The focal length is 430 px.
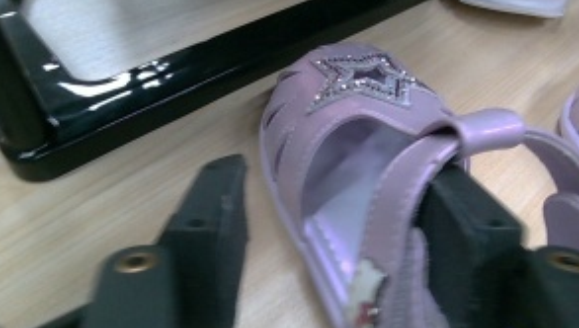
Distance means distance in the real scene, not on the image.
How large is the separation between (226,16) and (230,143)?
10.0cm

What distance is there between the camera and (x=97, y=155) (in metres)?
0.174

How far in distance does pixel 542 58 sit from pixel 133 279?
262mm

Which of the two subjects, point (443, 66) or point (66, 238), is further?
point (443, 66)

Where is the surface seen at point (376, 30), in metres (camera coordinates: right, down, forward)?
(0.051, -0.078, 0.251)

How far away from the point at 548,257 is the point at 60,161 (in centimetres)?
16.2

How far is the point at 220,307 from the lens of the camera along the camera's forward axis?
2.96 inches

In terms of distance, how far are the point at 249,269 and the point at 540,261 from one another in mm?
101

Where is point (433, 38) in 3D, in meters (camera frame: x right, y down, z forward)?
(0.084, -0.073, 0.251)

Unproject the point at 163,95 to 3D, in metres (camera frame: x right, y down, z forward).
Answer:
(-0.054, -0.029, 0.184)

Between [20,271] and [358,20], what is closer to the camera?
[20,271]

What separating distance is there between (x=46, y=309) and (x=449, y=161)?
0.423ft

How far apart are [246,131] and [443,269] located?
0.125 metres

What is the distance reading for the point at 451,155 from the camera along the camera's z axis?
0.299ft

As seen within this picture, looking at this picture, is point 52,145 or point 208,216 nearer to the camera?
point 208,216

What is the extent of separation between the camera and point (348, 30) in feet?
0.792

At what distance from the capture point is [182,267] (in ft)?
0.239

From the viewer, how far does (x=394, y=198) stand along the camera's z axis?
89 millimetres

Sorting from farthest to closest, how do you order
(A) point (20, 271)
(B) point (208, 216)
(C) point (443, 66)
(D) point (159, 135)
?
(C) point (443, 66), (D) point (159, 135), (A) point (20, 271), (B) point (208, 216)

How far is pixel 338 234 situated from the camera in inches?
5.61

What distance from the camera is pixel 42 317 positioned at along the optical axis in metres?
0.134

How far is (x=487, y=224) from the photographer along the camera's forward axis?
2.80 inches

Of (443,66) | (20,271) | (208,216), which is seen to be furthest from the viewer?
(443,66)
